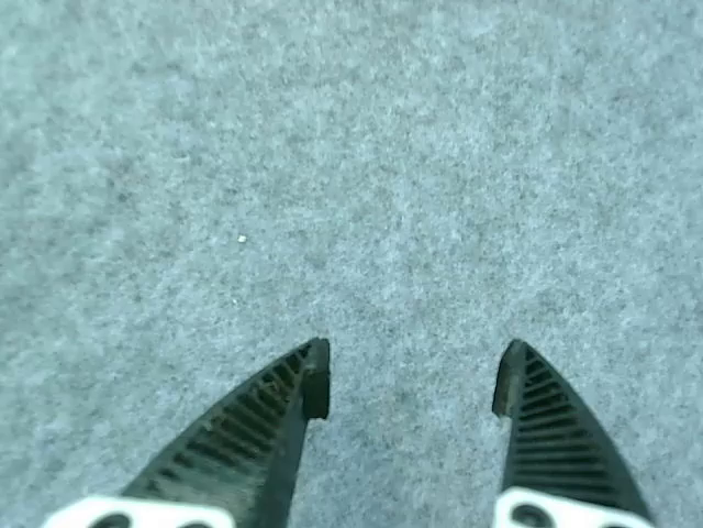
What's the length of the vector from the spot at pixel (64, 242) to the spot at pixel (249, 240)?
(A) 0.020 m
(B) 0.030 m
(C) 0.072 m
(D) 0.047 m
D
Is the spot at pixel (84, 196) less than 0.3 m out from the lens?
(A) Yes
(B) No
A
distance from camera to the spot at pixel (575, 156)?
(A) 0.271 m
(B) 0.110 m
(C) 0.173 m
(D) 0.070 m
C
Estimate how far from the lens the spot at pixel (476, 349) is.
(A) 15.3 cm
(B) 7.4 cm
A
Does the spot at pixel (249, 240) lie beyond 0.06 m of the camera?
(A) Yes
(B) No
A
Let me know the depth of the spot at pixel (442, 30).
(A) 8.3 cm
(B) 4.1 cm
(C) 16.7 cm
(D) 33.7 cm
C
